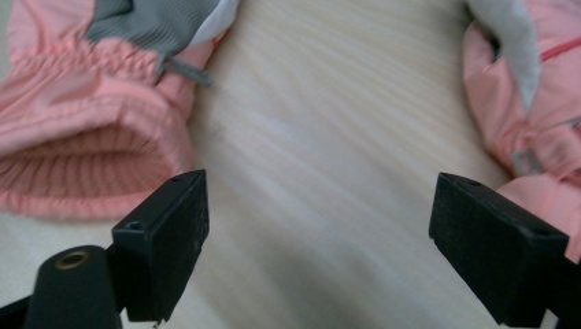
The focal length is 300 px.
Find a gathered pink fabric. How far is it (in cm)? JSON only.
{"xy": [95, 144], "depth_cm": 11.1}
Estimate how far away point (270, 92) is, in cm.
17.5
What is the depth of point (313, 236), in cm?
14.0
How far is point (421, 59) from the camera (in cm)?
19.2
